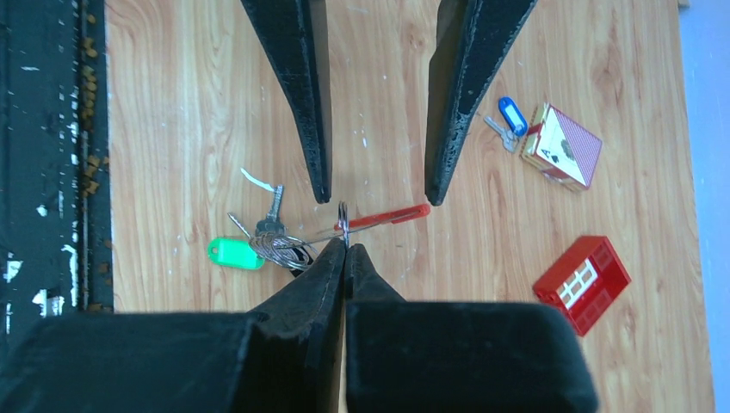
Query: real length of the green-tagged key at pixel x=231, y=253? Measure in cm.
Result: 4.2 cm.
Query: For my lab report, what is the width of the green-tagged key at pixel x=231, y=253? Measure in cm.
Result: 2.2 cm.
Query: Which lies at the greater depth: the blue-tagged key at pixel x=508, y=107 or the green-tagged key at pixel x=231, y=253?
Result: The blue-tagged key.
